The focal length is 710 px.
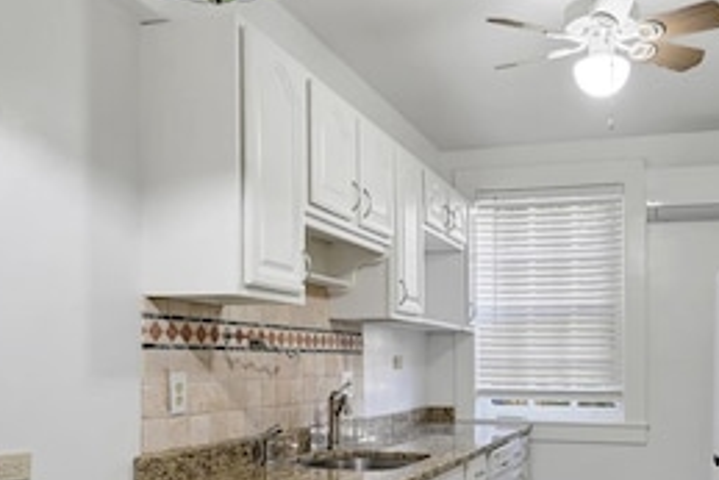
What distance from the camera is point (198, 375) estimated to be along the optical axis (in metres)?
2.39

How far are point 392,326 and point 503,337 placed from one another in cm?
84

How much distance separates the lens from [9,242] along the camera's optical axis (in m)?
1.87

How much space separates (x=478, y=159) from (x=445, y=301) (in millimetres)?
915

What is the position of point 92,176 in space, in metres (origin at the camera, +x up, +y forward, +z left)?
(0.14, 2.14, 0.68)

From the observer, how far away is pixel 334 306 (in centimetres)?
324

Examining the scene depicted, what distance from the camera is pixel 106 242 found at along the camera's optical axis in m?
2.14

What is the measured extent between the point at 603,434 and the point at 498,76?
205 cm

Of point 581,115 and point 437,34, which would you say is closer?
point 437,34

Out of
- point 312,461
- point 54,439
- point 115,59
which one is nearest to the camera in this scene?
point 54,439

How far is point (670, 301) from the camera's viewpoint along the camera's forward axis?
3.85m

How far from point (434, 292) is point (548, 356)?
783 mm

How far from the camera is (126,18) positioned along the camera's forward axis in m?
2.33

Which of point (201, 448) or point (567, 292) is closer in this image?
point (201, 448)

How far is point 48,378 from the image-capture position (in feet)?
6.22

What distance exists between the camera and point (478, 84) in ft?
11.4

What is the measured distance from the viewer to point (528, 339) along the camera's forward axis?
4.15 m

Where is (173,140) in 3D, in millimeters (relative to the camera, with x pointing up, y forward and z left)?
(260, 2285, 506)

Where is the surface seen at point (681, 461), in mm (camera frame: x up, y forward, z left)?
(-1251, 3630, -1832)

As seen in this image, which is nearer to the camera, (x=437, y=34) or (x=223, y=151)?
(x=223, y=151)

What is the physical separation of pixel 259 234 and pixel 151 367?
0.51 meters

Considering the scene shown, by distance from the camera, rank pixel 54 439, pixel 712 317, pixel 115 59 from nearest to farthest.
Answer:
pixel 54 439, pixel 115 59, pixel 712 317

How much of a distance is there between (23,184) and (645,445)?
3.27m
